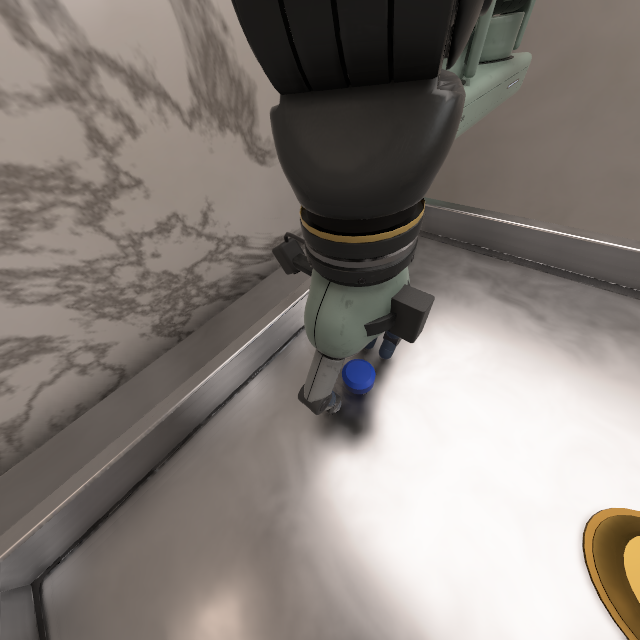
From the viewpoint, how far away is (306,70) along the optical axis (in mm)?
65

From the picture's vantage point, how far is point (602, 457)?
0.191 meters

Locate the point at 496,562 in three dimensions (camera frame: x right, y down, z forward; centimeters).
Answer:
(12.4, 17.0, 16.2)

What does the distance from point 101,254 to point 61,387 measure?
17.0 cm

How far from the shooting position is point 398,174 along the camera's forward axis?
7.4 centimetres

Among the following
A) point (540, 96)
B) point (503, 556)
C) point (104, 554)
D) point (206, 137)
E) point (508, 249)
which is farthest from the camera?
point (540, 96)

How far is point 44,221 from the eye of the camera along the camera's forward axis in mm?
208

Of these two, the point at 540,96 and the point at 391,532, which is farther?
the point at 540,96

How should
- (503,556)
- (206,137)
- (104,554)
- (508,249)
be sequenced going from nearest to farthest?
1. (503,556)
2. (104,554)
3. (206,137)
4. (508,249)

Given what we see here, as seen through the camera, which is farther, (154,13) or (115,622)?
(154,13)

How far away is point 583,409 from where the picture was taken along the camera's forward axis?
214mm

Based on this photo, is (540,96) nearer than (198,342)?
No

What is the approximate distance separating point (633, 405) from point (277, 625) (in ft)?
1.134

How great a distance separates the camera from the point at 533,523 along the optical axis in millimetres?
171

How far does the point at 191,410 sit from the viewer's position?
23.1cm

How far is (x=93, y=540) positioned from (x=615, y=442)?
45.1 centimetres

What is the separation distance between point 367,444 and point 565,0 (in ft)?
5.645

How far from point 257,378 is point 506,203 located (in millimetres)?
1784

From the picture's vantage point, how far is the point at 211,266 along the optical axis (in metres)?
0.348

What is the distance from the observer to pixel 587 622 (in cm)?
14.2

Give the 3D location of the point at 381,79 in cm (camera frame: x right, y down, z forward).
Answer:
(1.7, -6.8, 6.5)

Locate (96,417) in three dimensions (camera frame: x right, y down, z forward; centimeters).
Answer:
(-26.2, 11.4, 27.0)

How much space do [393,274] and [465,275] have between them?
0.293 metres
